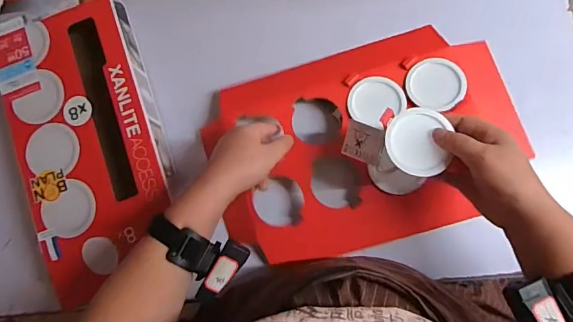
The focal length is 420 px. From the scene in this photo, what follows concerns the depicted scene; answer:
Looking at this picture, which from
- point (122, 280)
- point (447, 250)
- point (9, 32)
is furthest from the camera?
point (9, 32)

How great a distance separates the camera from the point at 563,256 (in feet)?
1.189

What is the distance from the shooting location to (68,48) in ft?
1.835

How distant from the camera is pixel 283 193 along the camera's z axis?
21.70 inches

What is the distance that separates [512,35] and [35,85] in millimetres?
649

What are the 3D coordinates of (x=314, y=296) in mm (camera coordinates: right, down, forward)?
(28, 137, 420)

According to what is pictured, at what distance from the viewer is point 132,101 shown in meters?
0.536

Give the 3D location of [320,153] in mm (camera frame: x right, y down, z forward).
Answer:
(43, -10, 533)

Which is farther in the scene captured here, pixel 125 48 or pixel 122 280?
pixel 125 48

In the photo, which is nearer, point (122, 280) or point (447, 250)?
point (122, 280)

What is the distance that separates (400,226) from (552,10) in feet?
1.157

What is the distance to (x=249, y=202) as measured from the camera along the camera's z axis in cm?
53.8

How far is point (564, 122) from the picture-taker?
21.15 inches

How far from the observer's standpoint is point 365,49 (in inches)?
21.85

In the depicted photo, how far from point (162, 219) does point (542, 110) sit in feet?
1.625

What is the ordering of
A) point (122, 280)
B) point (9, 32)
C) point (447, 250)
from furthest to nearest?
1. point (9, 32)
2. point (447, 250)
3. point (122, 280)

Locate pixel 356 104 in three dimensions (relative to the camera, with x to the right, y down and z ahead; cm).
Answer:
(9.0, -7.2, 53.3)

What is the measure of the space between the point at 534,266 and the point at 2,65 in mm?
680

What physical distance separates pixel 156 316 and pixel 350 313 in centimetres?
18.7

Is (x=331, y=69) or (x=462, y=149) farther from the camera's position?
(x=331, y=69)

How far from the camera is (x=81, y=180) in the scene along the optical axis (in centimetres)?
53.5

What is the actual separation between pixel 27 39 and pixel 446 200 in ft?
1.928

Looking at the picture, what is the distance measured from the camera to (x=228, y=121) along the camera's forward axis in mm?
548
